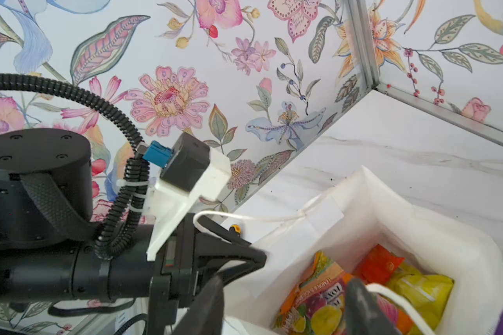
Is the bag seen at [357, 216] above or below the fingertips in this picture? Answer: In the picture, the bag seen at [357, 216] is above the fingertips.
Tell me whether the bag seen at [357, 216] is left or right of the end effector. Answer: Right, I think.
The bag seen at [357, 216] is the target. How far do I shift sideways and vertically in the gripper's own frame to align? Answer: It's 0.099 m right and 0.137 m down in the gripper's frame.
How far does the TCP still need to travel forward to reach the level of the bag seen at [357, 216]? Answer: 0.192 m in the pointing direction.
